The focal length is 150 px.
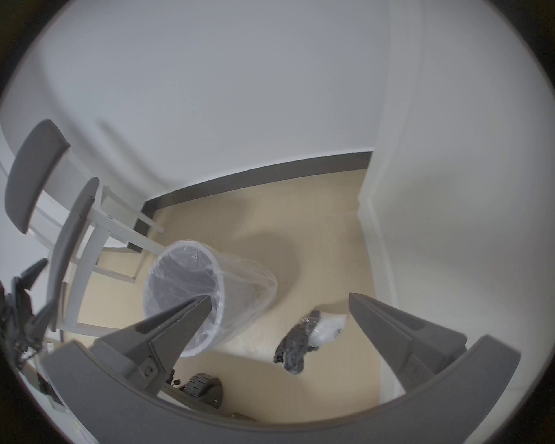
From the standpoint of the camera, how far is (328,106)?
0.358 meters

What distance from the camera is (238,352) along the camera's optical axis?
361mm

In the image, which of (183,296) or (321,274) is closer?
(183,296)

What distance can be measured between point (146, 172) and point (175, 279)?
56.6 cm

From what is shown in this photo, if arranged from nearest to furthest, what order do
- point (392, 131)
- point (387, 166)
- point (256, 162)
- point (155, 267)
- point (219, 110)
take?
point (392, 131) < point (387, 166) < point (155, 267) < point (219, 110) < point (256, 162)

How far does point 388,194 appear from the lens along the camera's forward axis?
0.790ft

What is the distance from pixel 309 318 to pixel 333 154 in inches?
21.31

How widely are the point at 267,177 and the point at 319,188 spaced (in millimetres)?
218

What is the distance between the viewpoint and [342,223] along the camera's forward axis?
19.09 inches

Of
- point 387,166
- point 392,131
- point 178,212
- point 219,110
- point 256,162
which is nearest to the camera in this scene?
point 392,131

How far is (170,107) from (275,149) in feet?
1.238

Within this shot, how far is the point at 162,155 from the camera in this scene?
474mm

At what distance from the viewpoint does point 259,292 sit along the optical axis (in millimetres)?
305

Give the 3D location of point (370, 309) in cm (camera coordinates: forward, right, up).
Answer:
(6.6, 5.0, -4.7)

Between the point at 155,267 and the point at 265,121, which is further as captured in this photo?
the point at 265,121

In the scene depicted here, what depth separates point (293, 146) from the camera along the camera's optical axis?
49.0cm

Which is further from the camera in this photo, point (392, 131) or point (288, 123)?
point (288, 123)

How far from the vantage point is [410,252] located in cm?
18.9

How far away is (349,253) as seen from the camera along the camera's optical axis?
43.5 centimetres

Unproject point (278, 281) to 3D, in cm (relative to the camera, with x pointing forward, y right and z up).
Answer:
(44.5, 0.3, -18.0)

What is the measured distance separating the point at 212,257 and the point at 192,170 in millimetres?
478

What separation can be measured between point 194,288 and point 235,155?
0.457m

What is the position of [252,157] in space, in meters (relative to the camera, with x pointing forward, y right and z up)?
(0.527, -0.095, 0.245)
